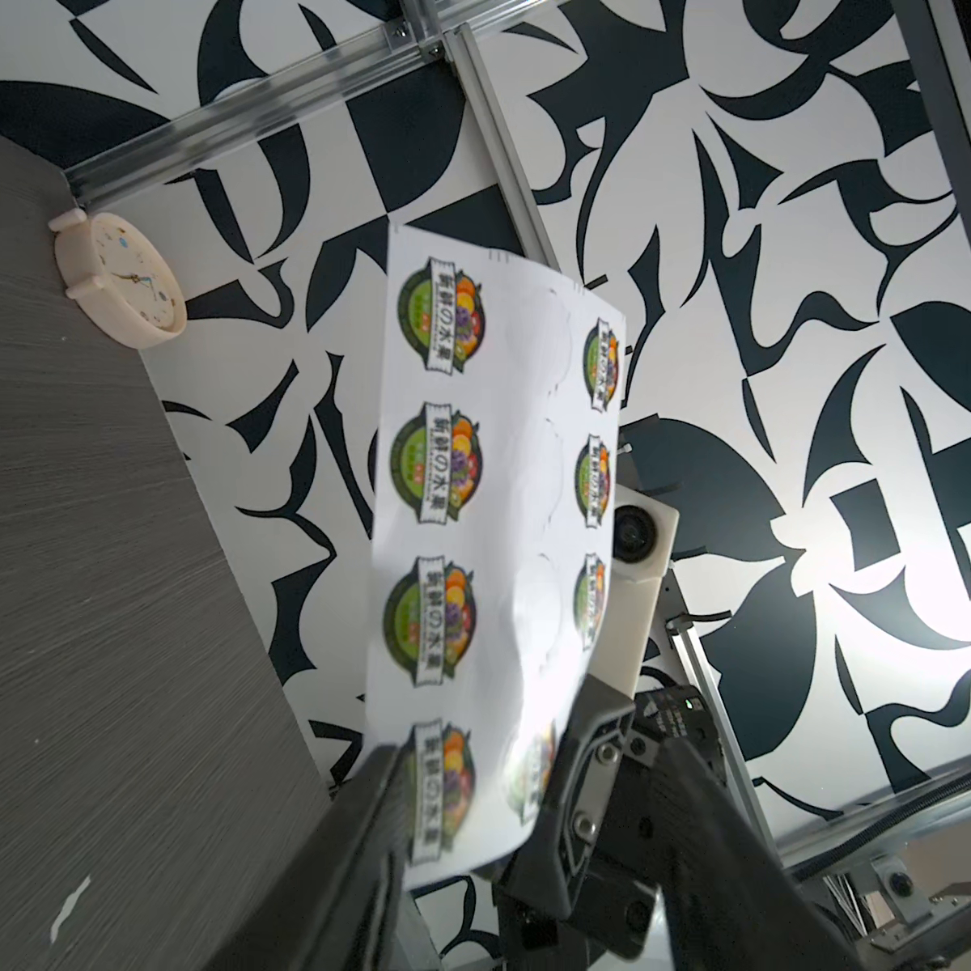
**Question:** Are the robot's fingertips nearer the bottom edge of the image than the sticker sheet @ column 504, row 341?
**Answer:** Yes.

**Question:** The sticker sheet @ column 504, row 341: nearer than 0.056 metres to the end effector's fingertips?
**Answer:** No.

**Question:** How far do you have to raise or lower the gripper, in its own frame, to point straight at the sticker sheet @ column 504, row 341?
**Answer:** 0.059 metres up.

